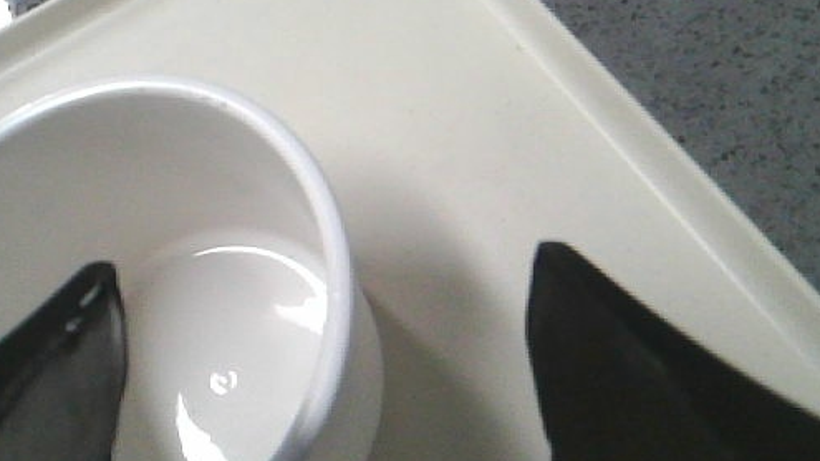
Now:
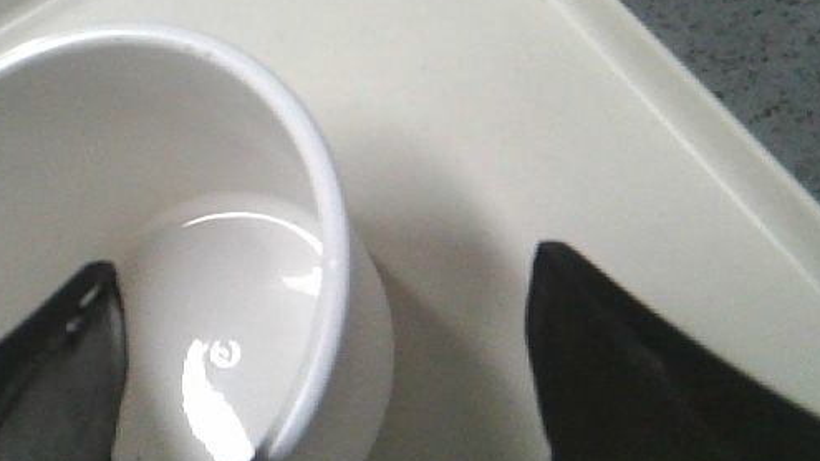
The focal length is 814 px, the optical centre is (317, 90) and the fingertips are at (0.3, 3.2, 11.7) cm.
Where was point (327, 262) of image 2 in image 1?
[331, 294]
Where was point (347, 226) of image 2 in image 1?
[349, 261]
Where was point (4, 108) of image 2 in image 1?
[28, 151]
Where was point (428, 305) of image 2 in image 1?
[416, 333]
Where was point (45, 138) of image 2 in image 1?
[66, 177]
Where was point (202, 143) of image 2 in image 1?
[208, 183]
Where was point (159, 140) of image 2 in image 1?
[169, 180]
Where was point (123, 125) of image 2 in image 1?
[137, 166]
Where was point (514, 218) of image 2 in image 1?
[495, 251]
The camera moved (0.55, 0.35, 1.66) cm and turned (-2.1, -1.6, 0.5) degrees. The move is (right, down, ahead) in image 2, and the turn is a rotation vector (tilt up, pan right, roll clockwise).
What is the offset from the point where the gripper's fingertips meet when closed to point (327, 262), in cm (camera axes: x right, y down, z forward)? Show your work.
Same point in image 1: (331, 294)
Lens distortion: small
Without the rotation = (331, 294) rotated by (2.1, 1.6, -0.5) degrees = (355, 263)
Parallax in x = 355 - 327 = 28 px
Pixels from centre = 355 - 317 = 38 px
Depth = (focal length * move right - pixels from centre * move ahead) / parallax = (814 * 0.55 - 38 * 1.66) / 28 = (447.7 - 63.08) / 28 = 384.62 / 28 = 13.7 cm
Right of the camera = (x - centre x) * depth / focal length = (327 - 317) * 13.7 / 814 = 0.2 cm
Down from the camera = (y - centre y) * depth / focal length = (262 - 90) * 13.7 / 814 = 2.9 cm
Offset = (right, down, depth) - fingertips = (0.2, 2.9, 13.7) - (0.3, 3.2, 11.7) = (-0.1, -0.3, 2.0) cm
Between the fingers? no
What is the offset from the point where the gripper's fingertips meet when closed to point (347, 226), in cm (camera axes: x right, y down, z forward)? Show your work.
Same point in image 1: (349, 261)
Lens distortion: small
Without the rotation = (349, 261) rotated by (2.1, 1.6, -0.5) degrees = (373, 230)
Parallax in x = 373 - 347 = 26 px
Pixels from centre = 373 - 317 = 56 px
Depth = (focal length * move right - pixels from centre * move ahead) / parallax = (814 * 0.55 - 56 * 1.66) / 26 = (447.7 - 92.96) / 26 = 354.74 / 26 = 13.6 cm
Right of the camera = (x - centre x) * depth / focal length = (347 - 317) * 13.6 / 814 = 0.5 cm
Down from the camera = (y - centre y) * depth / focal length = (226 - 90) * 13.6 / 814 = 2.3 cm
Offset = (right, down, depth) - fingertips = (0.5, 2.3, 13.6) - (0.3, 3.2, 11.7) = (0.2, -0.9, 1.9) cm
Between the fingers? no
